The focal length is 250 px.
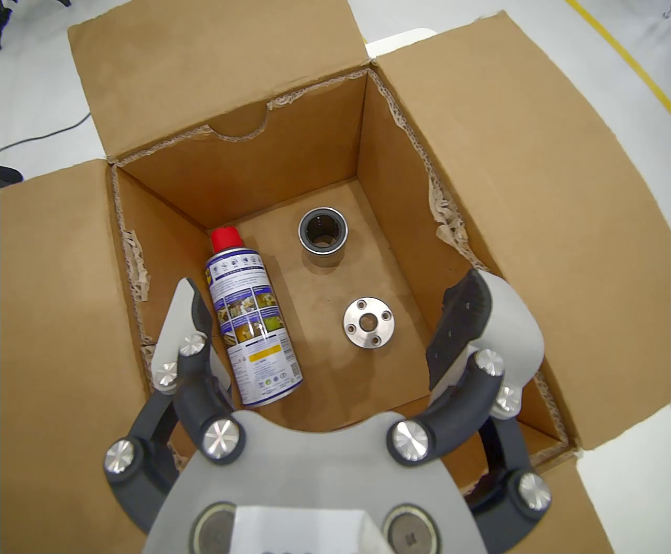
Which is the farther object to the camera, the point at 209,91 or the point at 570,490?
the point at 209,91

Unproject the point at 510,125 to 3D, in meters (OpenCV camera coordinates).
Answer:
(0.137, -0.103, 0.168)

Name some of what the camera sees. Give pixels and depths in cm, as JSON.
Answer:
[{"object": "flange", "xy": [368, 322], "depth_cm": 29.3}]

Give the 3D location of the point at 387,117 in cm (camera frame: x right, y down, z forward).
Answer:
(5.5, -12.7, 20.4)

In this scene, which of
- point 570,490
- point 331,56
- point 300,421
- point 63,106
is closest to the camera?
point 570,490

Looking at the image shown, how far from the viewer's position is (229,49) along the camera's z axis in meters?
0.200

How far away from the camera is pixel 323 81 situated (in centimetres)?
20.2

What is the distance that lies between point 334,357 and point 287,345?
68mm

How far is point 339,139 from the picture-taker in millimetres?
265

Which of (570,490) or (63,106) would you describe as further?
(63,106)

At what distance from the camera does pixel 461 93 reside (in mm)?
179

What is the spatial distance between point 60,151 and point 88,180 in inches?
15.80

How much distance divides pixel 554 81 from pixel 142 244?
0.346 meters

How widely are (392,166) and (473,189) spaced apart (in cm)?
8.8

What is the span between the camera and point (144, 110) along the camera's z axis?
0.657 feet

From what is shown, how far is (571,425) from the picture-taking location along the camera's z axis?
13.2 centimetres

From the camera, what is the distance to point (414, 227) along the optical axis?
9.27 inches

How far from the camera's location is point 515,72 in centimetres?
17.4
